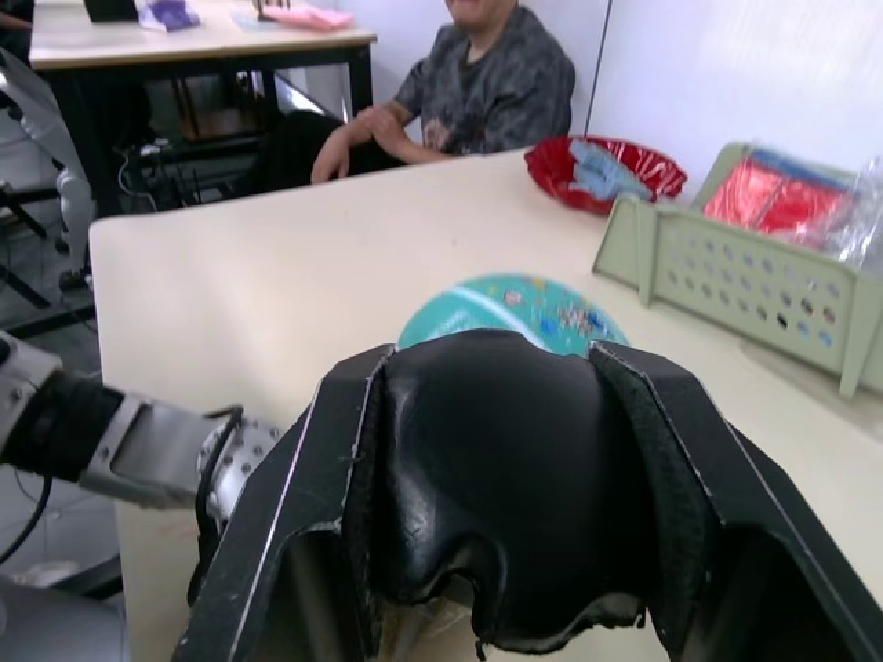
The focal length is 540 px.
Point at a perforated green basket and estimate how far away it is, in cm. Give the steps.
Location: (792, 299)
Endpoints: (734, 330), (772, 241)
Size in pixels = sqrt((772 - 734)^2 + (330 - 241)^2) = 97 px
Actual size: about 9.9 cm
Depth = focal length * actual size / size in pixels = 540 * 9.9 / 97 = 55.1 cm
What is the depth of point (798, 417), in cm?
47.8
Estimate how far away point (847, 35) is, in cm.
67.1
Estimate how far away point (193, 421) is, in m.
0.334
